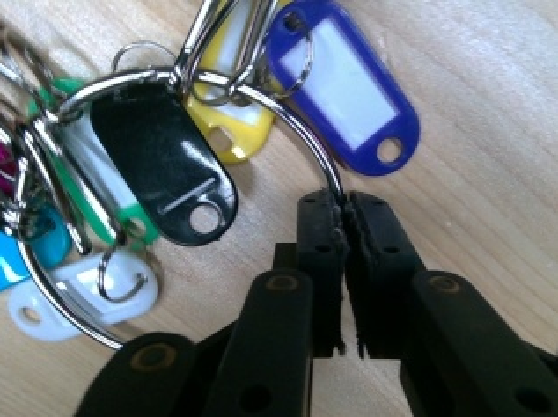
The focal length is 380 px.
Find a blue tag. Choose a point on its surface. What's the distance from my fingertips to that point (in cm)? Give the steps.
Where the fingertips would meet: pixel (337, 233), depth ~ 11.2 cm
Blue tag: pixel (351, 101), depth ~ 9.4 cm
Forward = object depth - fingertip depth = 9.4 - 11.2 = -1.8 cm
Right of the fingertips ~ 0.2 cm
Down from the fingertips ~ -3.3 cm
Straight-line distance = sqrt(forward**2 + right**2 + down**2) = sqrt((-1.8)**2 + 0.2**2 + (-3.3)**2) = 3.8 cm
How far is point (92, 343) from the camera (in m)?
0.12
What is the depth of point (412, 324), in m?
0.07
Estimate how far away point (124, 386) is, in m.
0.05
